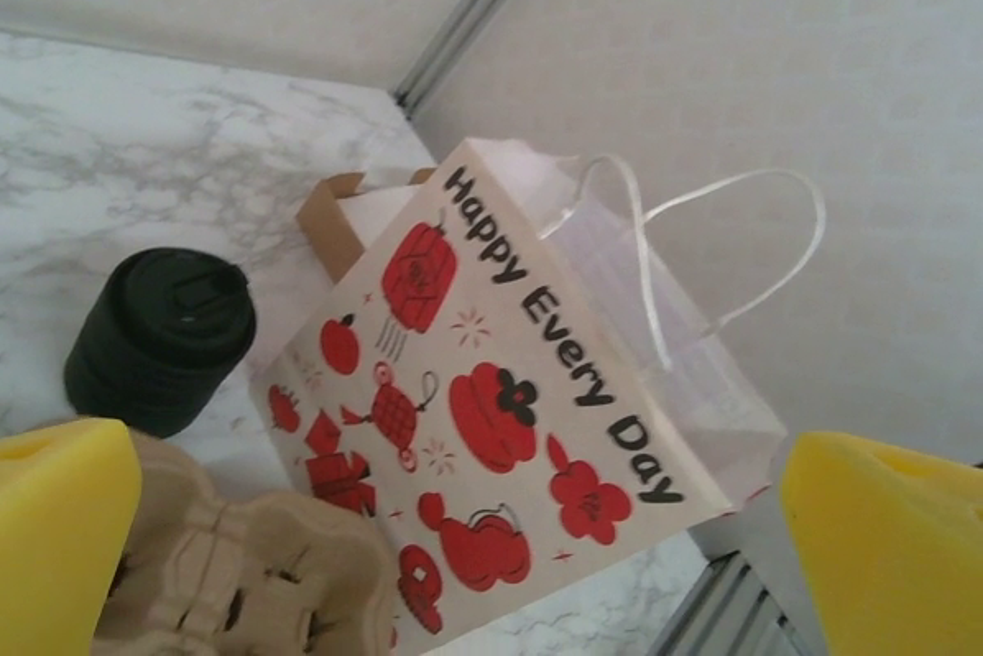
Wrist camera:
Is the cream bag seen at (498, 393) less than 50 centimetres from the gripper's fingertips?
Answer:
yes
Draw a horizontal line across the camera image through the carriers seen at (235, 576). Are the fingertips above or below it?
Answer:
above
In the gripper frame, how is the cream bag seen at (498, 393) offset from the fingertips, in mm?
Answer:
18 millimetres right, then 148 millimetres down, then 183 millimetres forward
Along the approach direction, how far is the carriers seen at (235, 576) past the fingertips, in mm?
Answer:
~128 millimetres
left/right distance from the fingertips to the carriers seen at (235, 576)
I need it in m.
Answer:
0.11 metres left
